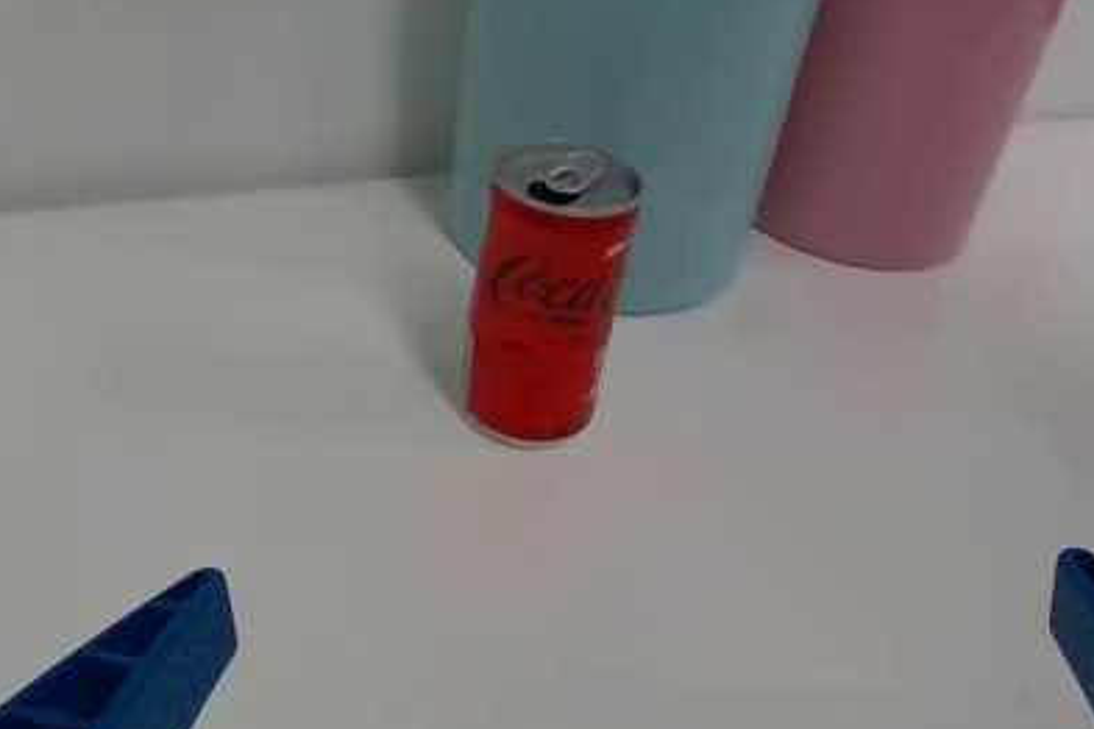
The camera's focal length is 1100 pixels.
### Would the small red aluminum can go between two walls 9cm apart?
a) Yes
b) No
a

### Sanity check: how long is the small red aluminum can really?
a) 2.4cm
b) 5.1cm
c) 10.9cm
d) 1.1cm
c

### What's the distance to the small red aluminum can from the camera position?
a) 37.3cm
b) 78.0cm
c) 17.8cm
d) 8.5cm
a

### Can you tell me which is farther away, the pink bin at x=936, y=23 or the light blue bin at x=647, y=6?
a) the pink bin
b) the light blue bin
a

